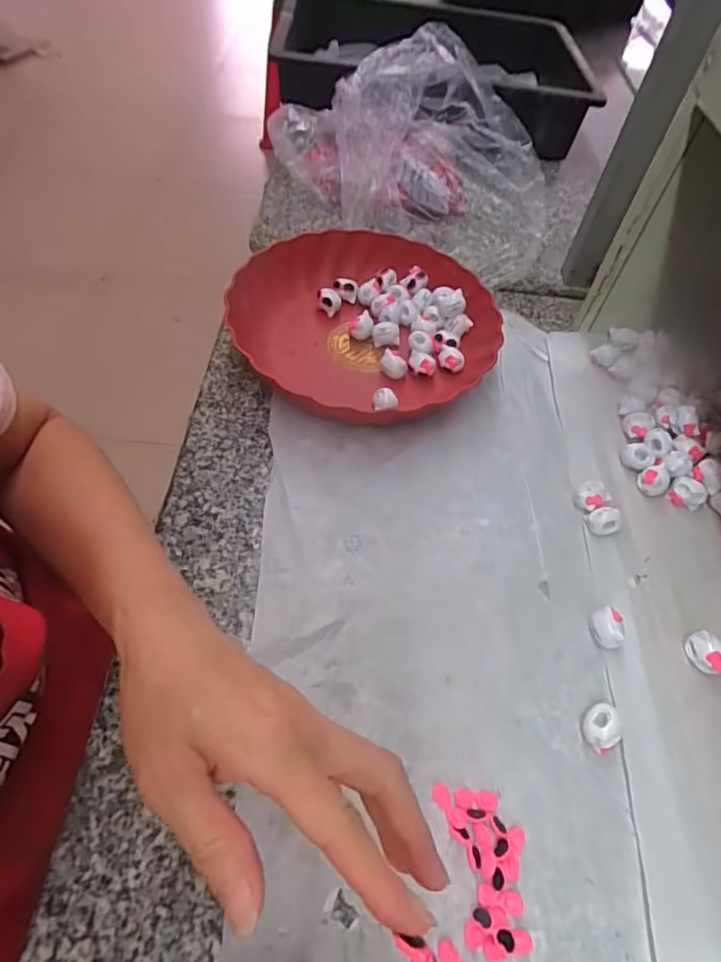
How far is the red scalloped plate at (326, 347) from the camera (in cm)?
50.3
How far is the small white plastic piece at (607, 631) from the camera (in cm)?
36.4
